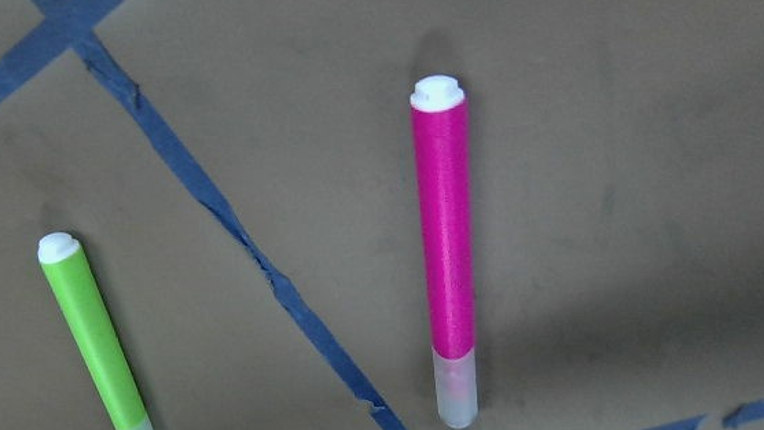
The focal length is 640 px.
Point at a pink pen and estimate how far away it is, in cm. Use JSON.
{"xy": [439, 111], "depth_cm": 17.5}
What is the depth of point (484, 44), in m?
0.17
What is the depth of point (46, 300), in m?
0.26
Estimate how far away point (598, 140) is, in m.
0.18
